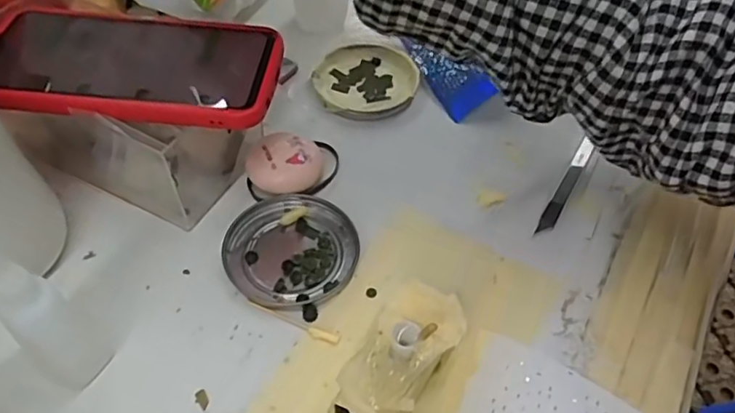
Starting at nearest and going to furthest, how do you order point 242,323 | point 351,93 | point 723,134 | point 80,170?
1. point 723,134
2. point 242,323
3. point 80,170
4. point 351,93

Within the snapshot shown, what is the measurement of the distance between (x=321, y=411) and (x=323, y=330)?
46 mm

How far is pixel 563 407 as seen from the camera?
0.30m

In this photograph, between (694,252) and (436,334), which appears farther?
(694,252)

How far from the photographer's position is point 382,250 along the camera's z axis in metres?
0.35

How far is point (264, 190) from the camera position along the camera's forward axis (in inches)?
14.71

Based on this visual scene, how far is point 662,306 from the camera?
13.16 inches

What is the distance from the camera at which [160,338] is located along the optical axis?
0.32m

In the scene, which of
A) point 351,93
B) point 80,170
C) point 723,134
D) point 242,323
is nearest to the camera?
point 723,134

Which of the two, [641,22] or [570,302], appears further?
[570,302]

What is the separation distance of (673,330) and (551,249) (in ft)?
0.27

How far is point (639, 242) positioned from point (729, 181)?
0.266 ft

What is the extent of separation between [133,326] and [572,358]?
0.24 m

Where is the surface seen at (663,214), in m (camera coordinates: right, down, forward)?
(0.187, 0.005, 0.366)

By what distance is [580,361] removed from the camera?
0.32 m

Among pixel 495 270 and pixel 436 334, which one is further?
pixel 495 270

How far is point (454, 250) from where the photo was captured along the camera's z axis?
0.36 m

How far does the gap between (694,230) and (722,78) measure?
4.15 inches

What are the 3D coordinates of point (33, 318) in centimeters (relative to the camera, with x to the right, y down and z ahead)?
(-14.7, 5.0, 25.5)

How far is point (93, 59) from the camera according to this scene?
1.542 ft

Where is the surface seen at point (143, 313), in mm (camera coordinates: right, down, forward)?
(-126, 60, 326)

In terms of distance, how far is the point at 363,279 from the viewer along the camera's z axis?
0.34 metres

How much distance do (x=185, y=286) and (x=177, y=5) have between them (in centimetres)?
21.5
